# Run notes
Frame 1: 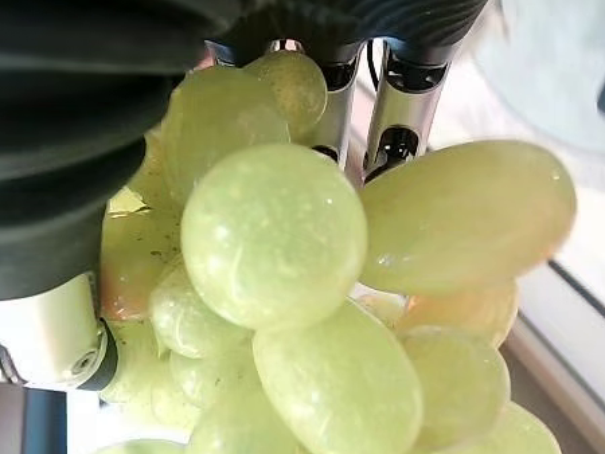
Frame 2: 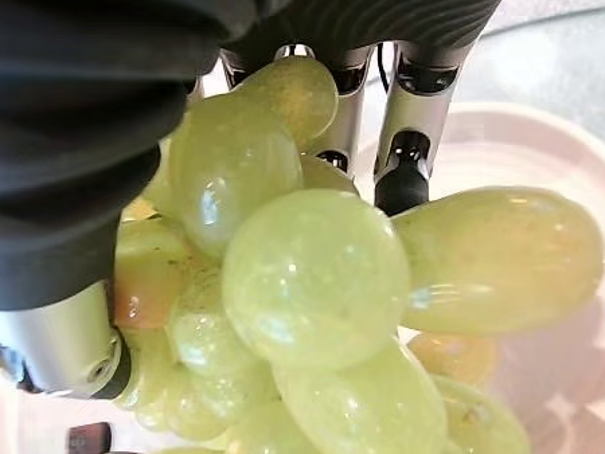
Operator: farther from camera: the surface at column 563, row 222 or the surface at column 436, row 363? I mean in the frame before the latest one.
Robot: The surface at column 563, row 222
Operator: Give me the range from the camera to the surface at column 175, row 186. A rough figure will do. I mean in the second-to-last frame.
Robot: 79 millimetres
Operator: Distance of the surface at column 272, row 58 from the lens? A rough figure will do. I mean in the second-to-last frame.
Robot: 90 millimetres
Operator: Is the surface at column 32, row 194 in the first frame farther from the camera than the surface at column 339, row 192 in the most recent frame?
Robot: No
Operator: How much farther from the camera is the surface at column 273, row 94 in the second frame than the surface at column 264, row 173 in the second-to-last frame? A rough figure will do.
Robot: 32 millimetres
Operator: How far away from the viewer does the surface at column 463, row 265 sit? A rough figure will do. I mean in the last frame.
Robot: 79 millimetres
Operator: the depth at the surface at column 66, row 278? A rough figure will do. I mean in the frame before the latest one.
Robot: 57 millimetres
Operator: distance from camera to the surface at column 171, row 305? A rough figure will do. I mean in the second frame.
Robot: 83 millimetres
